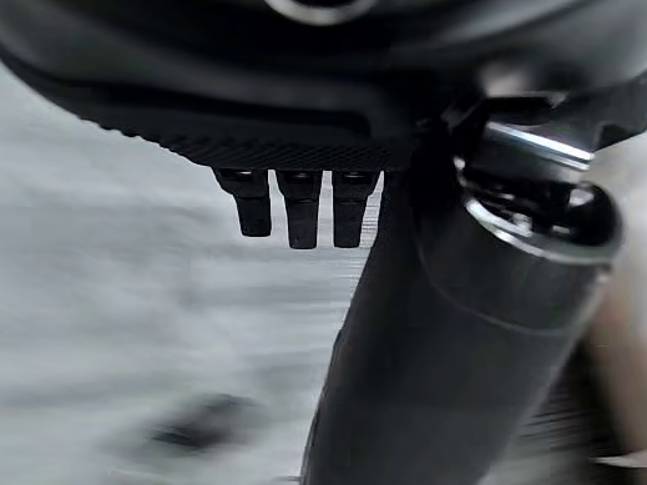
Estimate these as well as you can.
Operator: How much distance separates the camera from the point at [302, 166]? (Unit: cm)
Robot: 9
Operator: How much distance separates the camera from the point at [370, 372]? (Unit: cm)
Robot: 8
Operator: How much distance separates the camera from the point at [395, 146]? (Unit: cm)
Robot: 7
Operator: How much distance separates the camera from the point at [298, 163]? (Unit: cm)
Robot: 8
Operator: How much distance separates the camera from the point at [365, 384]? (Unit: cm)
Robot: 8
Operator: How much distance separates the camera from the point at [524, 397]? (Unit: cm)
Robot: 7
